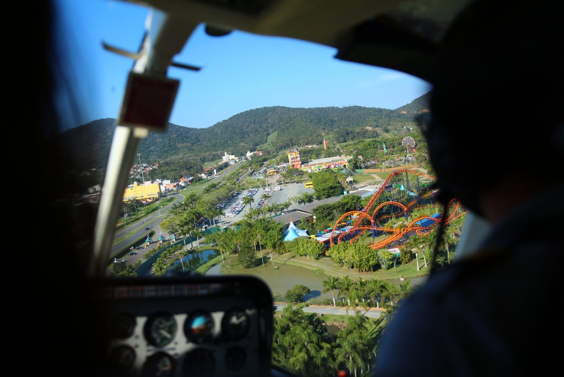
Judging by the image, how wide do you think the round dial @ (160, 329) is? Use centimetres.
Around 8.0 centimetres.

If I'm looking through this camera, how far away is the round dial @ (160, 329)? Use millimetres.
Around 1037 millimetres.

